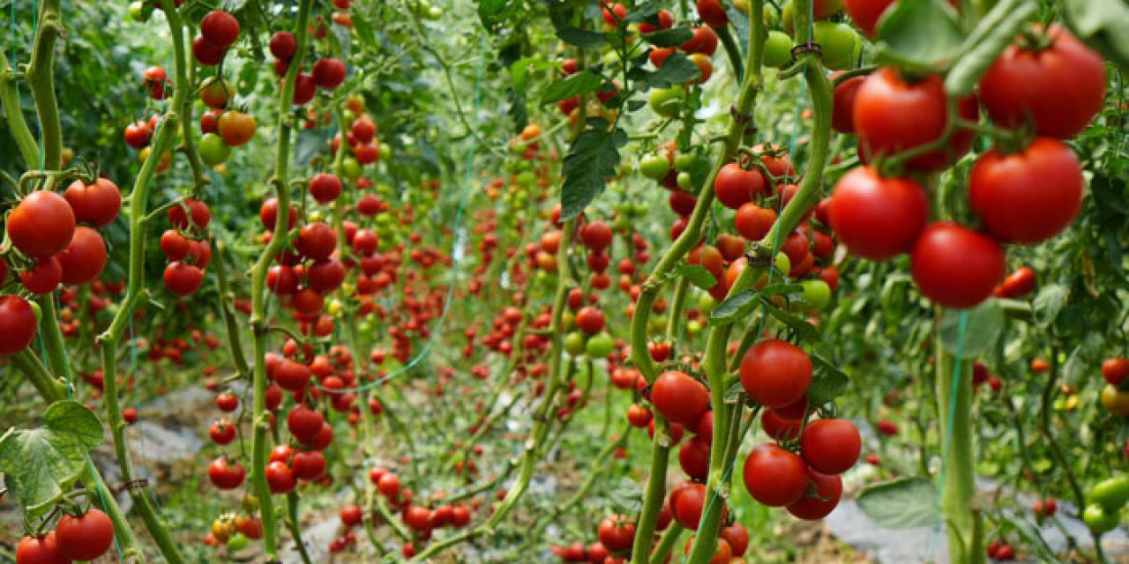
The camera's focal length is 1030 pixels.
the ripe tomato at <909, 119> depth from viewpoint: 50.7cm
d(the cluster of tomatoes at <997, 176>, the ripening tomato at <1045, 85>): 4.8cm
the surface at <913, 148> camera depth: 51.3cm
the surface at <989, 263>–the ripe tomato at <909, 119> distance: 8.5cm
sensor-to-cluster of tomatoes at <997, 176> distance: 51.3cm
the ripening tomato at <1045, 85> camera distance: 50.2cm
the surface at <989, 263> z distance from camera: 52.1cm
